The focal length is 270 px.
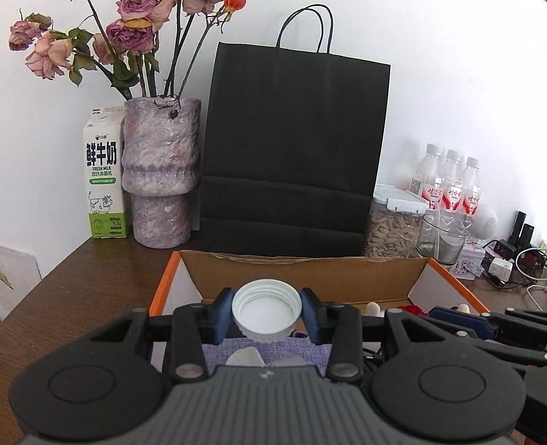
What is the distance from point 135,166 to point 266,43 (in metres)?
0.308

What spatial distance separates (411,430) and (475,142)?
25.66 inches

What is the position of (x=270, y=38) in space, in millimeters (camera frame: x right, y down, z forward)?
(-4, -330, 392)

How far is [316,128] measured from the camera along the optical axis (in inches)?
13.85

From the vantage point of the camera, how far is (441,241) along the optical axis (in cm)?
37.2

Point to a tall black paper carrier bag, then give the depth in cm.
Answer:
(292, 150), 36.3 cm

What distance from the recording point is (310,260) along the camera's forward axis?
0.293m

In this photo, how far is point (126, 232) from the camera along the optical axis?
0.431 m

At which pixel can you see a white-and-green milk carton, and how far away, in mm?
(106, 179), 381 mm

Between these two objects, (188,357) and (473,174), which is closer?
(188,357)

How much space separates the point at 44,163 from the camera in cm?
45.2

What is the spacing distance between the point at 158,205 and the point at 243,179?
14.3cm

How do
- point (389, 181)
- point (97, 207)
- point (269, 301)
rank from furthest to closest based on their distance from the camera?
point (389, 181), point (97, 207), point (269, 301)

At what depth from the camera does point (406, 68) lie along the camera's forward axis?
0.409 meters

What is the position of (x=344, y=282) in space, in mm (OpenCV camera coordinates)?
(88, 74, 312)

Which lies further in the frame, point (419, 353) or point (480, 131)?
point (480, 131)

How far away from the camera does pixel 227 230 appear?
398 millimetres

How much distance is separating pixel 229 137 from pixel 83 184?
15.07 inches

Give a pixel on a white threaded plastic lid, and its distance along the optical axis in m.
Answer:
[267,314], 0.132 m

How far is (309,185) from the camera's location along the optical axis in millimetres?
379

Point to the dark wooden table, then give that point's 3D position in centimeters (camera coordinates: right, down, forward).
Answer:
(93, 275), at (-26.0, 7.5, 31.3)
